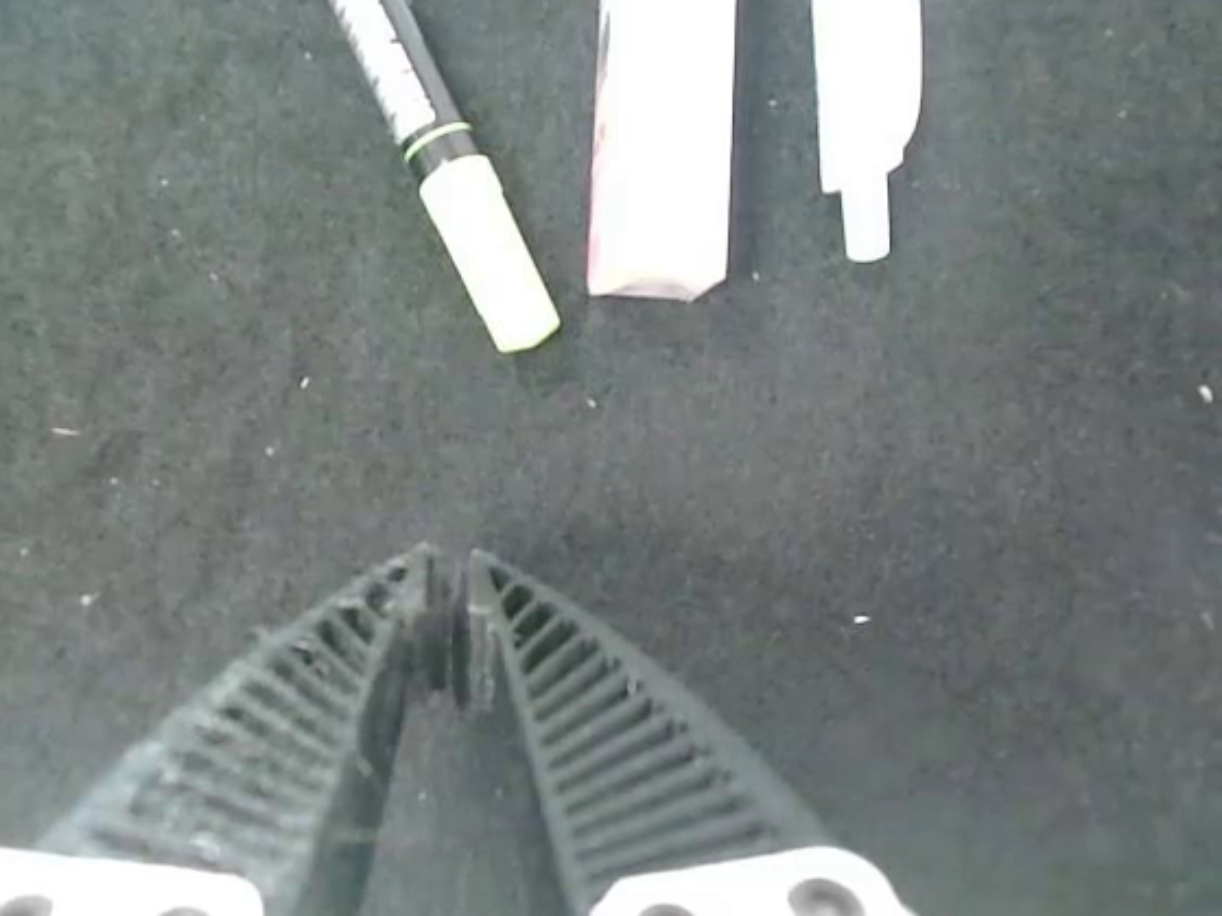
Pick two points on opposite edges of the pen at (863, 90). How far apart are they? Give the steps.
Physical span ≈ 1.5 cm
Edge pixels: (816, 92), (921, 88)
Apparent span = √((921 - 816)² + (92 - 88)²) = 105 px
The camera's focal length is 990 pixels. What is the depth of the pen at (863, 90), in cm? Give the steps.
Distance from the camera = focal length · physical span / apparent span = 990 · 1.5 / 105 = 14.1 cm
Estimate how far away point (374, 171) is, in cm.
14.6
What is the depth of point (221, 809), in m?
0.09
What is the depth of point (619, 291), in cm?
14.3
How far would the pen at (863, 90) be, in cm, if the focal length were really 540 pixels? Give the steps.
Distance from the camera = focal length · physical span / apparent span = 540 · 1.5 / 105 = 7.7 cm
